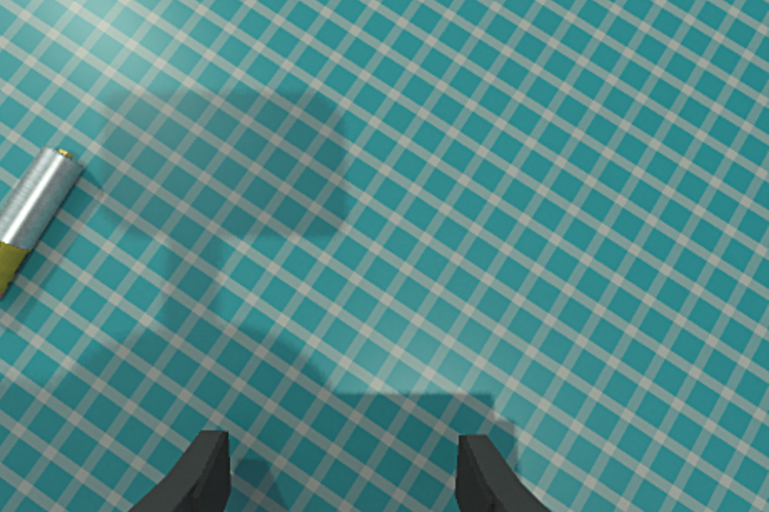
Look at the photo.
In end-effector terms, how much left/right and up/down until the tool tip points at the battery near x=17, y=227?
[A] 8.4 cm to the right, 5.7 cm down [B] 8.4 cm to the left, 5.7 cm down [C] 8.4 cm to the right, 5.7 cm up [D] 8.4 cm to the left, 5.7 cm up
D
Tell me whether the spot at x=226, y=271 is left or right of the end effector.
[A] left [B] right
A
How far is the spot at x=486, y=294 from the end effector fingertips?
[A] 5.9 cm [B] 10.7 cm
A
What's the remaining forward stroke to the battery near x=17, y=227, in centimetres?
1.5 cm
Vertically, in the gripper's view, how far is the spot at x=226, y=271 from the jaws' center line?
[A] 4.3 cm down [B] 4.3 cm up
B
